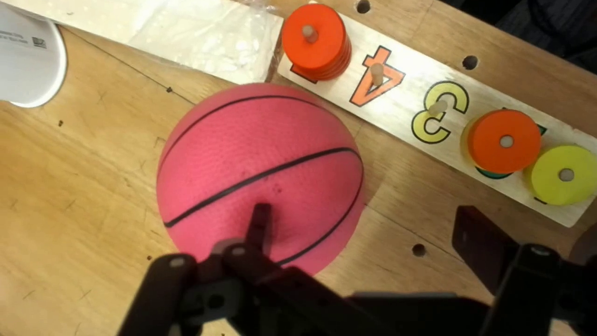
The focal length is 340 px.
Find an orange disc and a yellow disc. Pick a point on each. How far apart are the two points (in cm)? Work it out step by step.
Orange disc: pixel (495, 154), depth ≈ 20.0 cm
Yellow disc: pixel (559, 192), depth ≈ 20.4 cm
Gap across the image ≈ 4.6 cm
Depth gap = 20.4 − 20.0 = 0.4 cm
Total distance = √(gap across the image² + depth gap²) = √(4.6² + 0.4²) = 4.6 cm
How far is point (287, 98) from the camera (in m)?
0.174
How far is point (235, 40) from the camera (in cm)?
24.6
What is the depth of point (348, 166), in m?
0.179
